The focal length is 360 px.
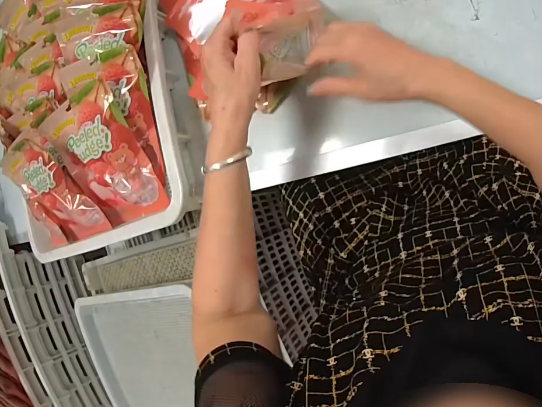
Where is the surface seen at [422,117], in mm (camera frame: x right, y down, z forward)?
(191, -109, 418)

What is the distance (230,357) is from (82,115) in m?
0.41

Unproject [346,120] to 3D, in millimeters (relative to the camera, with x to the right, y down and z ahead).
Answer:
(95, -105, 439)

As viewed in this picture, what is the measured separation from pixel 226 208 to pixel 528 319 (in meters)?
0.27

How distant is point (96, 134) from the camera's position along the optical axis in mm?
474

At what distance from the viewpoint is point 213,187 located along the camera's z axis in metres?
0.35

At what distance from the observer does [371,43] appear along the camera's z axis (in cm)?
27.4

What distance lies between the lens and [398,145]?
405 mm

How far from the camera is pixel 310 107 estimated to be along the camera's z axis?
448mm

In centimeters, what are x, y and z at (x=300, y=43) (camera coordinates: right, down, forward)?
(3.0, -18.8, 39.3)

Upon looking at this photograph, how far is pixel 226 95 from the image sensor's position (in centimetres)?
32.0

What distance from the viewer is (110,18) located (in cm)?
43.1

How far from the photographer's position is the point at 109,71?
46.3 centimetres

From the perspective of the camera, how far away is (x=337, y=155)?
0.44 meters

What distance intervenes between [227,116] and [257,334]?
0.695 ft

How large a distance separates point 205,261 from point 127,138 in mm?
243
